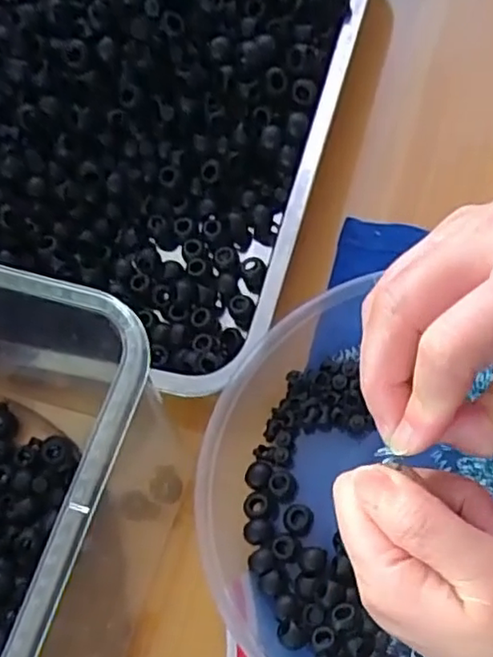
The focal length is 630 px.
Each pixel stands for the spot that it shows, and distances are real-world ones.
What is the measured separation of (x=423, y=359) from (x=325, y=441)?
0.569 ft

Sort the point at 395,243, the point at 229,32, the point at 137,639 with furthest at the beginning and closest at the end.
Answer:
the point at 229,32 → the point at 395,243 → the point at 137,639

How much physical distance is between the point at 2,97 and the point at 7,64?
1.8cm

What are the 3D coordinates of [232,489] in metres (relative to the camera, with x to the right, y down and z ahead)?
(-0.007, 0.088, 0.335)

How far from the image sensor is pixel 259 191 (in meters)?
0.413

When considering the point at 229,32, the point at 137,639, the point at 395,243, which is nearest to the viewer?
the point at 137,639

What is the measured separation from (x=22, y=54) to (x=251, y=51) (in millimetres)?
133

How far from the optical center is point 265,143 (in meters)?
0.404

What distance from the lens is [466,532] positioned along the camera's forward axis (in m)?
0.182

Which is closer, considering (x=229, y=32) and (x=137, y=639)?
(x=137, y=639)

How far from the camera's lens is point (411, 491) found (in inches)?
7.53

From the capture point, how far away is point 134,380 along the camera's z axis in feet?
0.743

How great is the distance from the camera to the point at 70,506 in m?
0.211

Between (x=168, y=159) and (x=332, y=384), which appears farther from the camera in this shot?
(x=168, y=159)

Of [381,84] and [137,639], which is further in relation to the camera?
[381,84]

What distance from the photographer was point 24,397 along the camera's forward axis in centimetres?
39.4

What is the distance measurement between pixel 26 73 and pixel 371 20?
0.209 metres

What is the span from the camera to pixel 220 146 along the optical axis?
0.418 m

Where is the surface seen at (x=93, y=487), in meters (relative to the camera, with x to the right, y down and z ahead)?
(-0.051, 0.055, 0.214)

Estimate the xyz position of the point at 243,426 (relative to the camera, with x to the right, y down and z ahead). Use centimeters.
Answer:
(-0.1, 5.5, 34.5)

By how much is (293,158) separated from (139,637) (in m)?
0.285

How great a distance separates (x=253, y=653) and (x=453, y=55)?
0.386m

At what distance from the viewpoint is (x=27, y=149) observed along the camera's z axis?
432 millimetres
